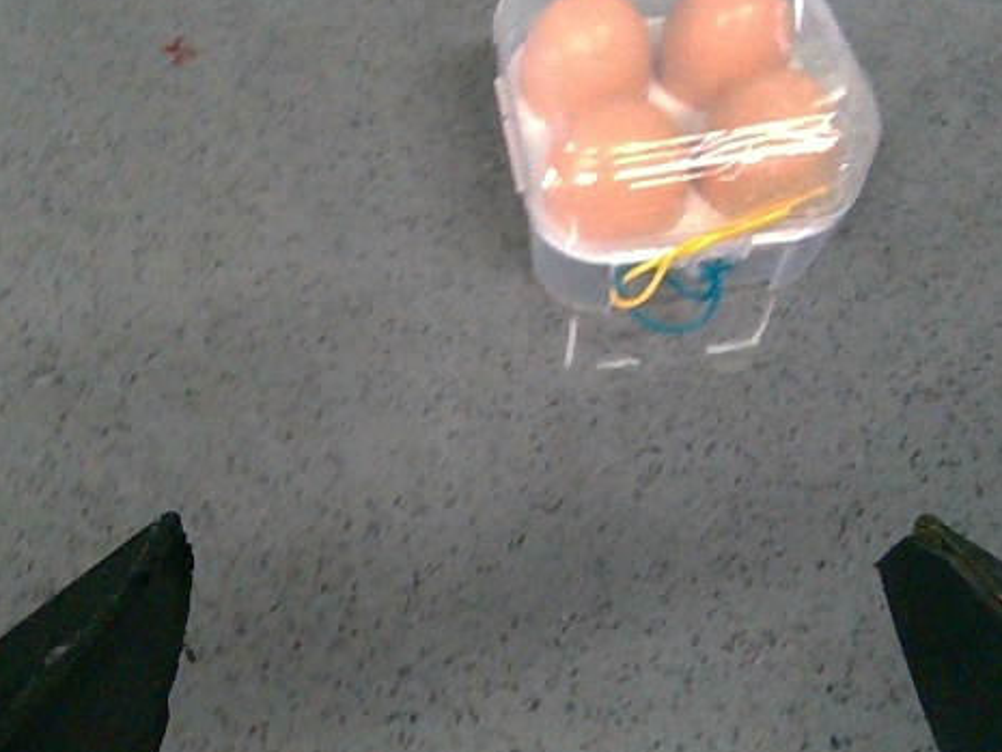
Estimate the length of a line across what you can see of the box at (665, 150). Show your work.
Real size ≈ 10.0 cm
Opposite edges: (516, 179), (876, 110)
Apparent size = √((876 − 516)² + (179 − 110)²) = 367 px
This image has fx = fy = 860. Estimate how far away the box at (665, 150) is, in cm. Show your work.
Distance = focal length × real size / apparent size = 860 × 10.0 / 367 = 23.4 cm
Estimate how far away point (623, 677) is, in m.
0.222
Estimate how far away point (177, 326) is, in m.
0.281
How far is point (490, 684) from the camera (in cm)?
22.3
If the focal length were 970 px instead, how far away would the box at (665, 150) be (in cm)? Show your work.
Distance = focal length × real size / apparent size = 970 × 10.0 / 367 = 26.4 cm
